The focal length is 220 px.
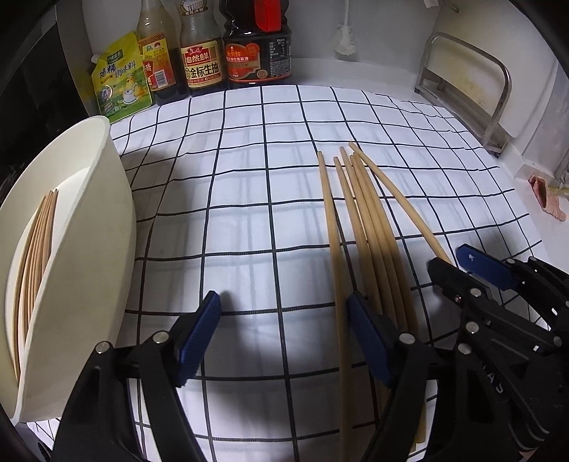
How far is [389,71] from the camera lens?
0.31m

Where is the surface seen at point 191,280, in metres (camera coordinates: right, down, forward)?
(-0.059, 0.027, 0.130)

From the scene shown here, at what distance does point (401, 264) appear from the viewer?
13.3 cm

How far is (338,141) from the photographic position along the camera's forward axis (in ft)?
0.67

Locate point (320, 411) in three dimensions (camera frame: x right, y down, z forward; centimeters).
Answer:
(2.0, 9.4, 9.0)

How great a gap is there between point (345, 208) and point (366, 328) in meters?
0.10

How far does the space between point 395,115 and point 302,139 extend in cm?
15.0

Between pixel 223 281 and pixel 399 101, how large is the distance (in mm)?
341

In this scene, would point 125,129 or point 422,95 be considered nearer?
point 125,129

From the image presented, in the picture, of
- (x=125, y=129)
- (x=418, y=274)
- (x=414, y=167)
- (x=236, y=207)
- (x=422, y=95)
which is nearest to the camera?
(x=418, y=274)

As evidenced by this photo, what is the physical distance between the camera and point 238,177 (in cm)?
17.6

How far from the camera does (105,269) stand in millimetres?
85

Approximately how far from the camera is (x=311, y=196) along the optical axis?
16.5 cm

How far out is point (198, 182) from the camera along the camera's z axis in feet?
0.57

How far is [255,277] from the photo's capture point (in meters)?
0.13

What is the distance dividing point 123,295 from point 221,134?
186 millimetres

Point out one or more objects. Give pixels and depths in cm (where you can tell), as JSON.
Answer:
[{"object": "loose chopsticks", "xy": [359, 227], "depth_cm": 14.7}, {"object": "cream holder", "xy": [89, 249]}]

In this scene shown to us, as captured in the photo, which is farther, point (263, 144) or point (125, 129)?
point (125, 129)
